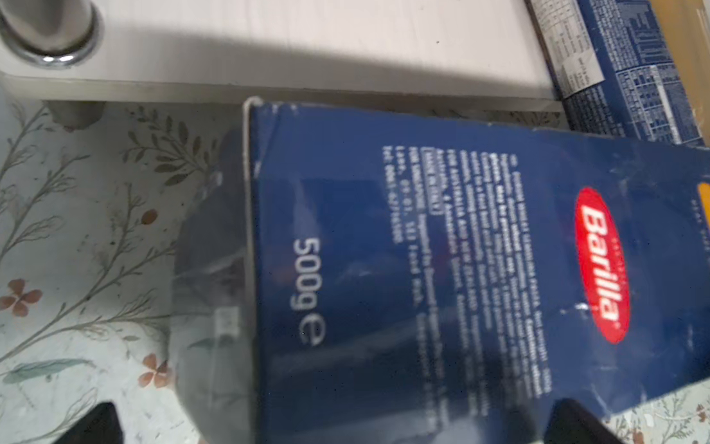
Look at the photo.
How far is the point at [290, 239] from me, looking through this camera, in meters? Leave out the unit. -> 0.084
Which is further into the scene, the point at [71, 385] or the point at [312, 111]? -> point at [71, 385]
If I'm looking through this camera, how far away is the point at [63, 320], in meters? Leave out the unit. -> 0.180
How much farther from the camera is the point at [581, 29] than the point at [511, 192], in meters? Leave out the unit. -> 0.116
